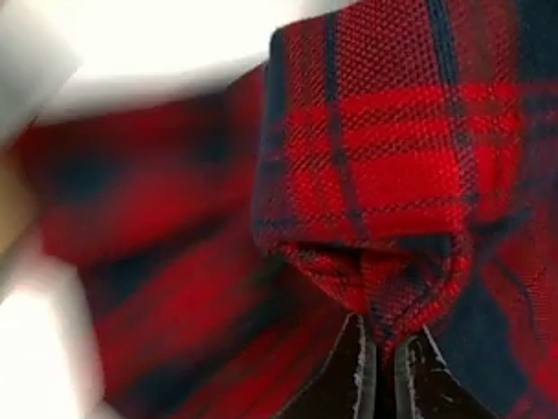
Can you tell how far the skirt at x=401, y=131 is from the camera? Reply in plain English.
The picture puts the skirt at x=401, y=131 at a depth of 11.1 centimeters.
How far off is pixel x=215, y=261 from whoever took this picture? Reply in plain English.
From the viewpoint of this photo, pixel x=215, y=261 is 40.5 centimeters away.
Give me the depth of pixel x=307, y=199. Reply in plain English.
Along the camera's viewing axis, pixel x=307, y=199 is 12.0 centimeters out.
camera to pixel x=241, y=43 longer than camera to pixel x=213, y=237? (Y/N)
Y
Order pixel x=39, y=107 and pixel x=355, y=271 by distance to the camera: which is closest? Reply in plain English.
Between pixel x=39, y=107 and pixel x=355, y=271, the one more in the foreground is pixel x=355, y=271.
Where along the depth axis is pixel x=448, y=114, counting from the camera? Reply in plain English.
Pixel x=448, y=114 sits 10.9 centimeters from the camera.
